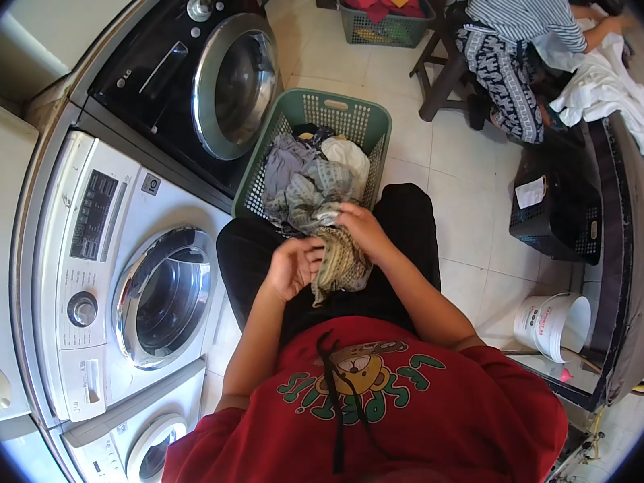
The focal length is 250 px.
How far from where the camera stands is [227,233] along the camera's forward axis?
58.8cm

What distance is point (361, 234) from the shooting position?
0.374 meters

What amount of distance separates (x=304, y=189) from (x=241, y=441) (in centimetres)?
70.6

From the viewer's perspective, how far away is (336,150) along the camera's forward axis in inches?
35.42

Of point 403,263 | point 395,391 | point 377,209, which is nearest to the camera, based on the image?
point 395,391

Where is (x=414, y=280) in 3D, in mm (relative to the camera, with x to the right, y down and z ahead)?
(138, 60, 352)

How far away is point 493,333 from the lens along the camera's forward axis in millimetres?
963

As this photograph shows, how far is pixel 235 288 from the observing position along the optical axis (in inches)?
21.09

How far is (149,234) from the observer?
445mm

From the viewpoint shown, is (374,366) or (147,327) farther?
(147,327)

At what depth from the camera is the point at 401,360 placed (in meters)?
0.229

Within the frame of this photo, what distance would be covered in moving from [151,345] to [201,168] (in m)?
0.525

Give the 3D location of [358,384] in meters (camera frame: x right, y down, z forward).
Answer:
(0.037, 0.143, 0.216)

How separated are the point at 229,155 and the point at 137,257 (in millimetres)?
435

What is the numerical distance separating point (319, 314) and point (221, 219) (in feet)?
1.585

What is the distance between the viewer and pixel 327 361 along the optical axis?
0.836 ft

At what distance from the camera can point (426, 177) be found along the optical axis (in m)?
1.038

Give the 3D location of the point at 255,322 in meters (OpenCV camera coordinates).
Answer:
(-0.102, 0.125, 0.359)

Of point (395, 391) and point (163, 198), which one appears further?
point (163, 198)

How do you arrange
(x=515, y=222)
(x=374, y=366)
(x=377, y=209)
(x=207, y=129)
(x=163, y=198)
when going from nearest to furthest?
1. (x=374, y=366)
2. (x=163, y=198)
3. (x=207, y=129)
4. (x=377, y=209)
5. (x=515, y=222)

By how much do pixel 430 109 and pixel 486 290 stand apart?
948 mm

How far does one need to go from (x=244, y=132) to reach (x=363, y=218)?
59.4 centimetres

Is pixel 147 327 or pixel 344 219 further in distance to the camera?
pixel 147 327
